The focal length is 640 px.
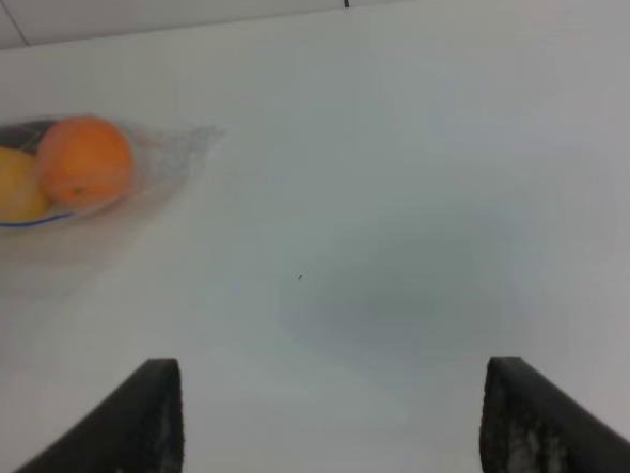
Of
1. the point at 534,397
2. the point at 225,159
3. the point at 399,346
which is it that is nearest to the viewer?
the point at 534,397

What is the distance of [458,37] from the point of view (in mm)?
595

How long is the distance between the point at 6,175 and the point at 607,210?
1.487 ft

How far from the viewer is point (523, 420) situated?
0.322 feet

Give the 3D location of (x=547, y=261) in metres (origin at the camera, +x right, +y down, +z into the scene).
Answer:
(0.148, 0.016, 0.416)

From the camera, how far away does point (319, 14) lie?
2.206 ft

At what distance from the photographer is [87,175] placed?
0.499 metres

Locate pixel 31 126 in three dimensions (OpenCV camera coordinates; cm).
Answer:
(-24.3, -9.4, 55.3)

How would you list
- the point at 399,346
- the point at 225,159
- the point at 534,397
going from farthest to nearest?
the point at 225,159 > the point at 399,346 > the point at 534,397

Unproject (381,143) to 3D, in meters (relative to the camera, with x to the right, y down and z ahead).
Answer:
(0.054, -0.075, 0.521)

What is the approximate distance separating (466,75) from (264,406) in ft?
1.101

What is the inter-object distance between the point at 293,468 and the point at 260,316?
0.355 ft

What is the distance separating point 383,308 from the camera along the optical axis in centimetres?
41.6

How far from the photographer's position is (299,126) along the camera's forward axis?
0.556 meters

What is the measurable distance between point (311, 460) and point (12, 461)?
18.9 cm

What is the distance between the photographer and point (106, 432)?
9.0cm

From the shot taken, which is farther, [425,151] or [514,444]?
[425,151]

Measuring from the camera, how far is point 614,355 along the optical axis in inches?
14.38

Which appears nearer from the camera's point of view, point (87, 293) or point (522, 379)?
point (522, 379)

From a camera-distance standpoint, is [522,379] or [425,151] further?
[425,151]

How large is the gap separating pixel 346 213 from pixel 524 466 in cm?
38.3

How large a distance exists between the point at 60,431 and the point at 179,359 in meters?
0.084

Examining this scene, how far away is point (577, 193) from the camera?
0.447 m
